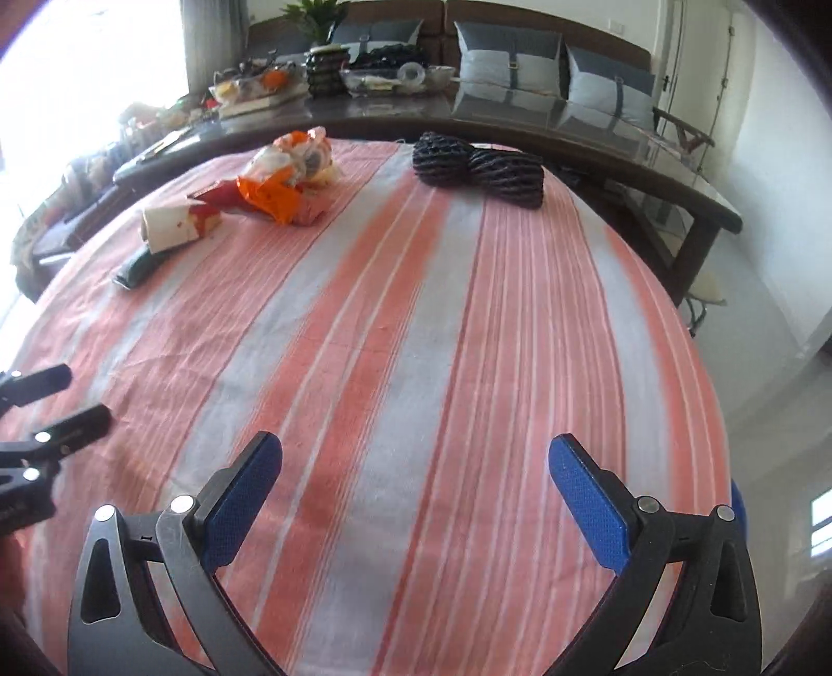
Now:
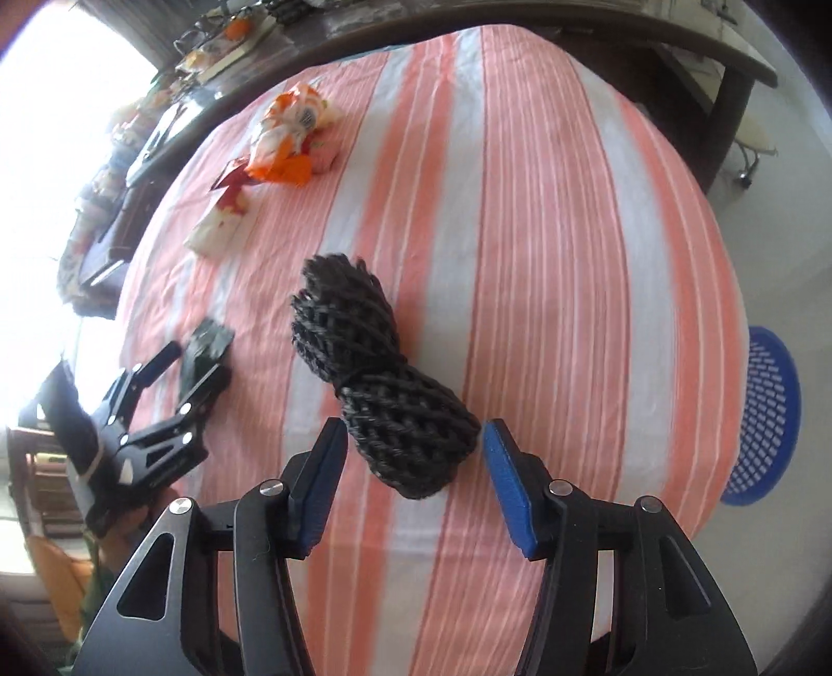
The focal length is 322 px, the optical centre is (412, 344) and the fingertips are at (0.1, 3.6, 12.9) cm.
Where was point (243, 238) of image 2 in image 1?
[196, 260]
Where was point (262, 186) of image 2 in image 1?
[238, 217]
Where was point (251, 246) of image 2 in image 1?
[202, 270]
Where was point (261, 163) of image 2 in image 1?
[253, 178]
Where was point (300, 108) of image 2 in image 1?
[310, 150]
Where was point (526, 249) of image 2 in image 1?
[514, 343]
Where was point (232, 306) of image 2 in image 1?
[154, 325]
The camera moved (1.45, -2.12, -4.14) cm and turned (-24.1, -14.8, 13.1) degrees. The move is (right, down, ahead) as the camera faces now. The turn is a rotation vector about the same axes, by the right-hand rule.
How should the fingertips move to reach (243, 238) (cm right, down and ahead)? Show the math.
Same point in image 1: (196, 260)
Lens distortion: too large to triangulate
Depth ≈ 23.6 cm
Right of the camera ≈ -14.5 cm
Down from the camera ≈ -9.0 cm
Offset = (right, down, depth) - fingertips = (-14.5, -9.0, 23.6) - (0.1, 3.6, 12.9) = (-14.6, -12.6, 10.7) cm
Between the fingers? no
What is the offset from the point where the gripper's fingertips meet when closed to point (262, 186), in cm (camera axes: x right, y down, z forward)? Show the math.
Same point in image 1: (238, 217)
Lens distortion: too large to triangulate
Depth ≈ 24.6 cm
Right of the camera ≈ -13.8 cm
Down from the camera ≈ -14.5 cm
Offset = (right, down, depth) - fingertips = (-13.8, -14.5, 24.6) - (0.1, 3.6, 12.9) = (-13.9, -18.1, 11.7) cm
Between the fingers? no
